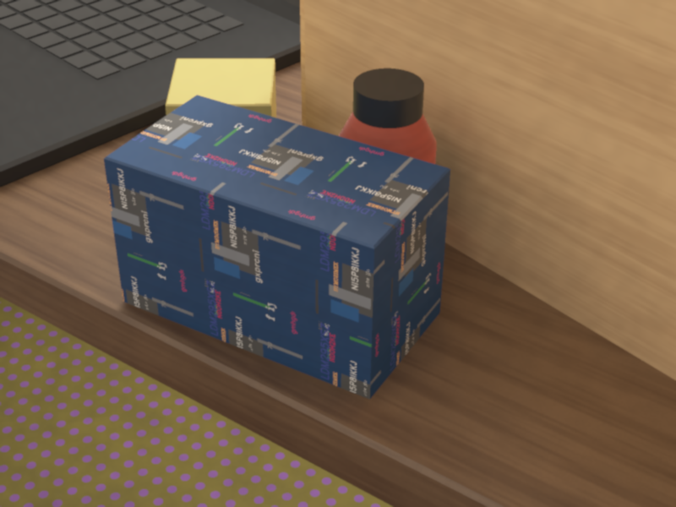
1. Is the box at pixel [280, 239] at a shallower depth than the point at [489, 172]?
Yes
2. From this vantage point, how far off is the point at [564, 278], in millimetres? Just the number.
484
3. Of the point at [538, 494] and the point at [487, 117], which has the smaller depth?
point at [538, 494]
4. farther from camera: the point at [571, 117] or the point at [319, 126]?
point at [319, 126]
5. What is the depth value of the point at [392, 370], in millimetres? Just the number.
459
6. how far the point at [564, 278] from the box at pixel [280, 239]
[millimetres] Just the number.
134
